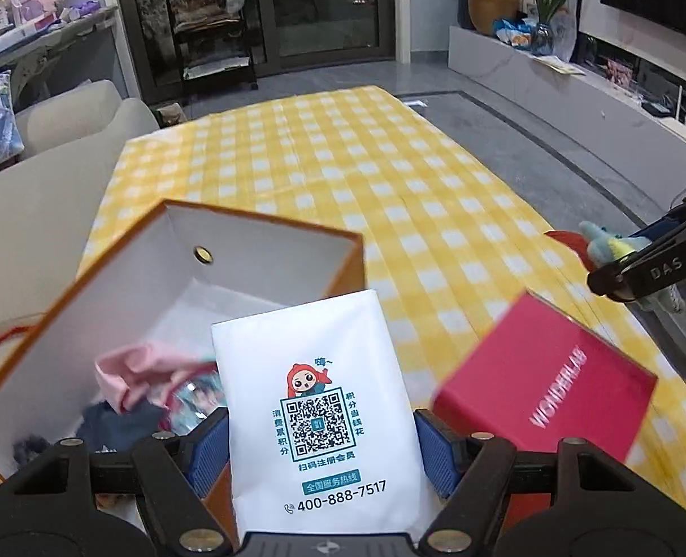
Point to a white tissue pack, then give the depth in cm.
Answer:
(320, 409), 12.7 cm

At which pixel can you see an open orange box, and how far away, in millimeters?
(60, 325), 288 millimeters

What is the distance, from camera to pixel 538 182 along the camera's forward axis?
1.343 m

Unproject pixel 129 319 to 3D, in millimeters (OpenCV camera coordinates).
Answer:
(-203, 36, 365)

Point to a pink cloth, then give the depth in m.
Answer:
(139,376), 0.322 m

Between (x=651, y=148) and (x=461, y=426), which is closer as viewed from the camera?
(x=461, y=426)

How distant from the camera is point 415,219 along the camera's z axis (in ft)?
1.694

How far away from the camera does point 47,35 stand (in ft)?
2.837

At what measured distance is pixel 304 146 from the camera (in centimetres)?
68.1

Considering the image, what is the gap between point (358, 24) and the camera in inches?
94.35

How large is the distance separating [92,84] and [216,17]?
45.49 inches

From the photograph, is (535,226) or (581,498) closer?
(581,498)

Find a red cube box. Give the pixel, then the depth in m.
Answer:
(551,387), 0.212 m

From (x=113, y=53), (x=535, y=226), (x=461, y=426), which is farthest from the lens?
(x=113, y=53)

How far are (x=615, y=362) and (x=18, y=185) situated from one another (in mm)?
1039

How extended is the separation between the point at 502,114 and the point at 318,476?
79.96 inches

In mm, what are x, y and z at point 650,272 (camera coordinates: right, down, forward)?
(164, -7, 181)

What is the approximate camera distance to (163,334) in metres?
0.396

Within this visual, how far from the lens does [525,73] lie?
1764 mm

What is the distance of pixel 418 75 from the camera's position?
224.1cm

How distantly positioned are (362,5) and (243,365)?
2.813 meters
